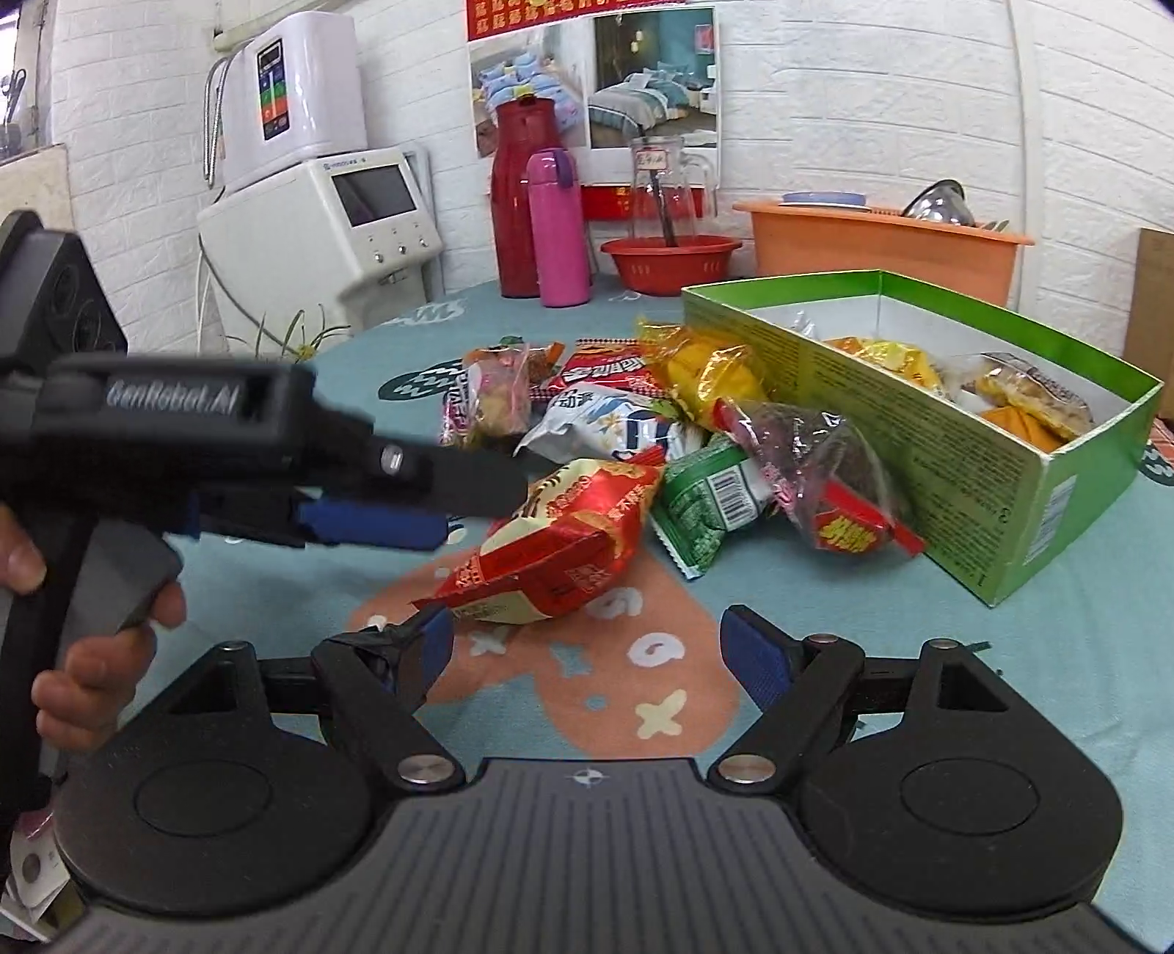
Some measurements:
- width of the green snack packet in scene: 5.2 cm
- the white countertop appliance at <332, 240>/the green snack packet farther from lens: The white countertop appliance
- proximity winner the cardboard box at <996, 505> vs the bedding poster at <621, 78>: The cardboard box
